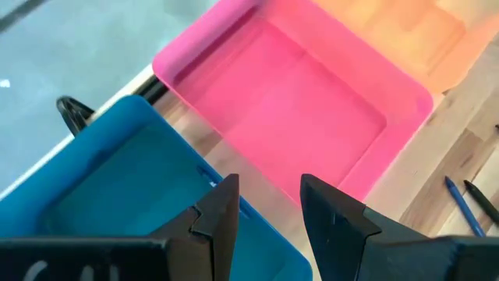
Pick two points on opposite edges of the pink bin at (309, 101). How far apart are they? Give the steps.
Real size: about 19.0 cm
Edges: (240, 152), (340, 23)
Size in the image = sqrt((340 - 240)^2 + (152 - 23)^2) = 163 px
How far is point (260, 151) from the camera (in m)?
0.31
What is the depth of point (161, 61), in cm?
27.4
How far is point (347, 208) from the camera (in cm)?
7.3
